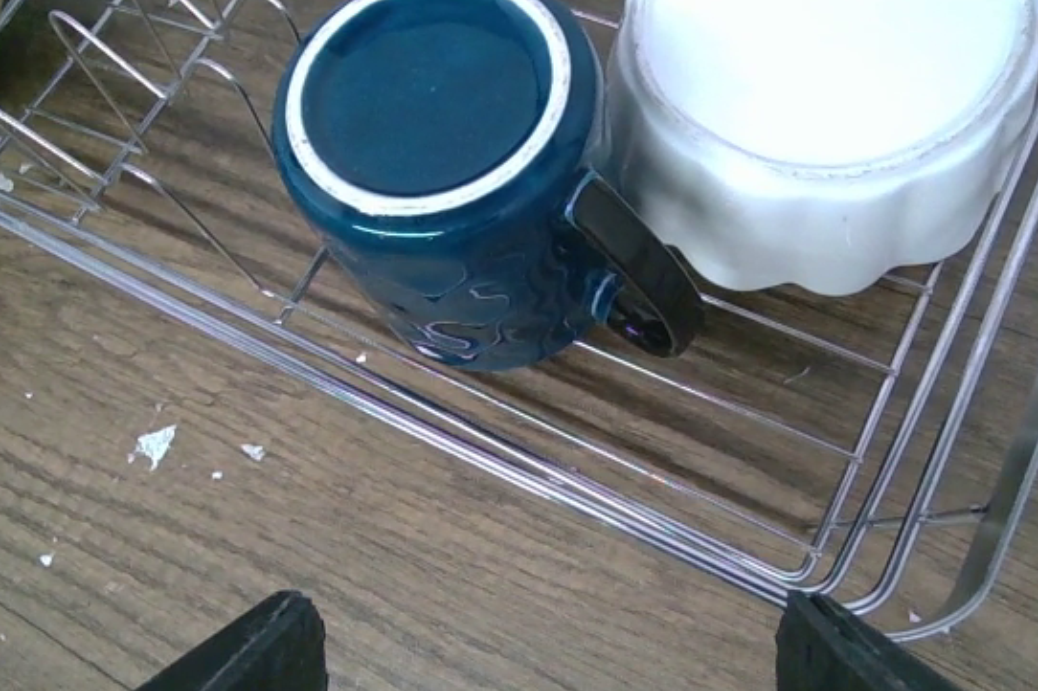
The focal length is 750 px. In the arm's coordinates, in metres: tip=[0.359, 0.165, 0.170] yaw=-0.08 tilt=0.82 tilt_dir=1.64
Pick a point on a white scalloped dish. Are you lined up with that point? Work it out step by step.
White scalloped dish: at (820, 92)
Where the gripper would land if lowered vertically: (626, 648)
Error right in the picture ≈ 0.064 m
Error up in the picture ≈ 0.144 m
Picture right, in the arm's axes = (cos(yaw), sin(yaw)) = (cos(-0.08), sin(-0.08)) = (0.997, -0.080)
Picture up, in the arm's axes = (-sin(yaw), cos(yaw)) = (0.080, 0.997)
Move = error right × picture right + error up × picture up = 0.064 × (0.997, -0.080) + 0.144 × (0.080, 0.997) = (0.075, 0.138) m
Goal = tip + move = (0.359, 0.165) + (0.075, 0.138) = (0.434, 0.303) m
Length of the move = √(0.075² + 0.138²) = 0.157 m
Lined up (within 0.02 m)? 0.157 ≥ 0.02, so no
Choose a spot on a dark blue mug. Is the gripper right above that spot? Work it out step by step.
Dark blue mug: at (441, 144)
Where the gripper would land if lowered vertically: (626, 648)
Error right in the picture ≈ -0.032 m
Error up in the picture ≈ 0.110 m
Picture right, in the arm's axes = (cos(yaw), sin(yaw)) = (cos(-0.08), sin(-0.08)) = (0.997, -0.080)
Picture up, in the arm's axes = (-sin(yaw), cos(yaw)) = (0.080, 0.997)
Move = error right × picture right + error up × picture up = -0.032 × (0.997, -0.080) + 0.110 × (0.080, 0.997) = (-0.023, 0.112) m
Goal = tip + move = (0.359, 0.165) + (-0.023, 0.112) = (0.336, 0.277) m
Length of the move = √((-0.023)² + 0.112²) = 0.114 m
Lined up (within 0.02 m)? 0.114 ≥ 0.02, so no
